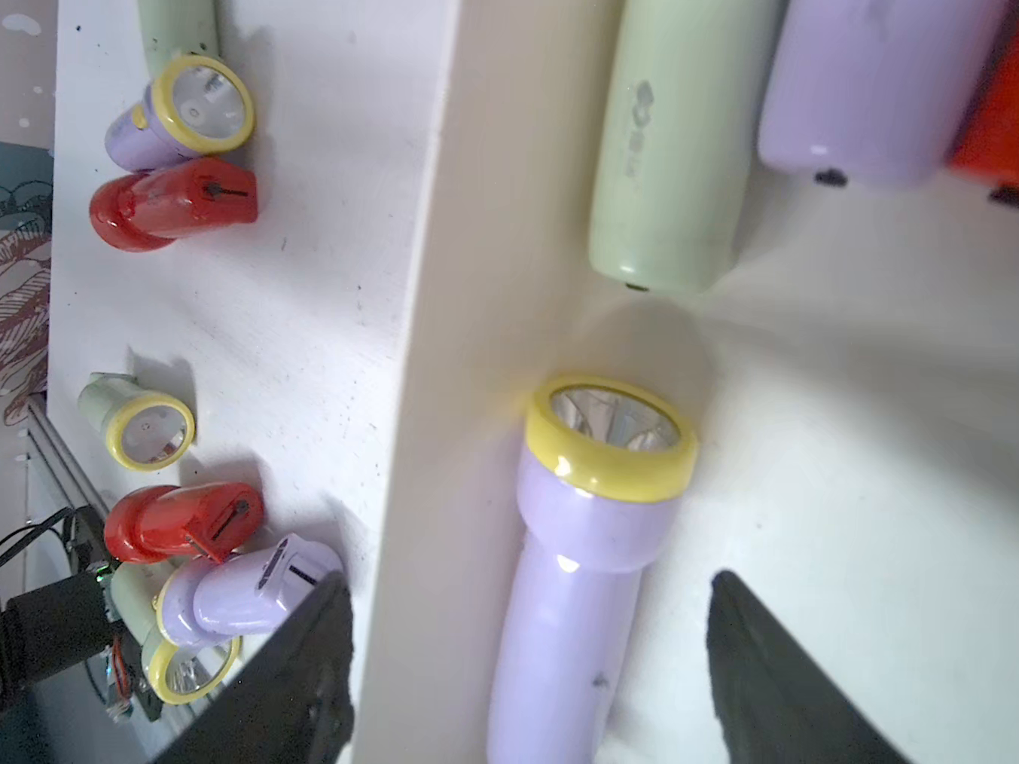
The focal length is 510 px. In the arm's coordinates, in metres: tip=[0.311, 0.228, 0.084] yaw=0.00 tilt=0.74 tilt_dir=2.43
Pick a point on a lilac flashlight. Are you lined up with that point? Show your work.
Lilac flashlight: at (562, 567)
Where the gripper would land if lowered straight down: (611, 534)
Gap right in the picture ≈ -0.016 m
Gap up in the picture ≈ -0.013 m
Picture right, in the arm's axes = (cos(yaw), sin(yaw)) = (cos(0.00), sin(0.00)) = (1.000, 0.000)
Picture up, in the arm's axes = (-sin(yaw), cos(yaw)) = (0.000, 1.000)
Move = gap right × picture right + gap up × picture up = -0.016 × (1.000, 0.000) + (-0.013) × (0.000, 1.000) = (-0.016, -0.013) m
Target = tip + move = (0.311, 0.228) + (-0.016, -0.013) = (0.295, 0.215) m
Distance to move = √((-0.016)² + (-0.013)²) = 0.021 m
Lined up (within 0.02 m)? 0.021 ≥ 0.02, so no
